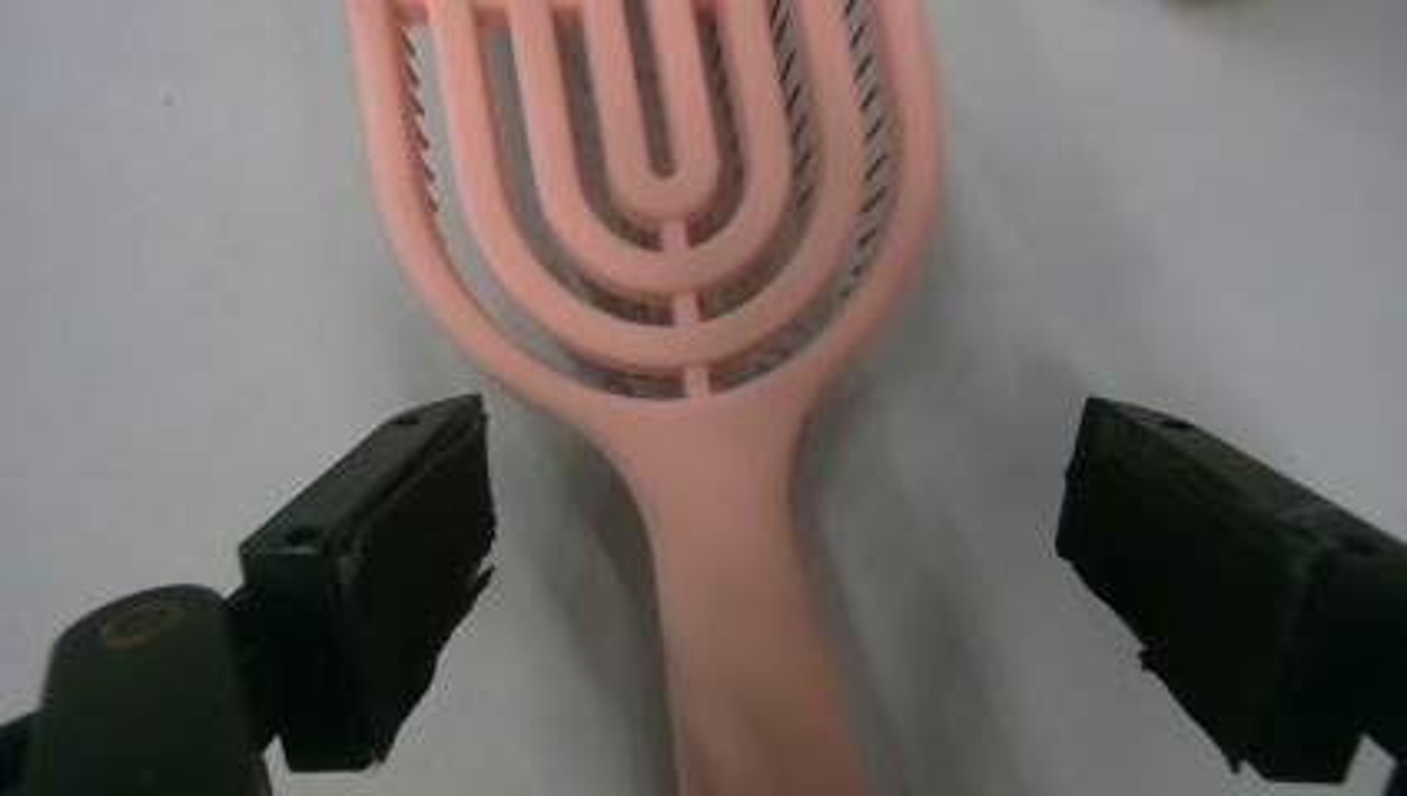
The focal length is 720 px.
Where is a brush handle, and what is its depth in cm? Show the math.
Position in the image: (754, 704)
Edge pixels: (665, 629), (811, 602)
Span in the image = √((811 - 665)² + (629 - 602)²) = 148 px
True span ≈ 2.0 cm
Distance from the camera = focal length × true span / span in the image = 720 × 2.0 / 148 = 9.7 cm
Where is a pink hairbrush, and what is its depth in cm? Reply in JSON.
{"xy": [715, 276], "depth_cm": 9.4}
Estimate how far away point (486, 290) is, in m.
0.120
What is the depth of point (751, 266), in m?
0.097
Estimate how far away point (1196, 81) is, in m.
0.132
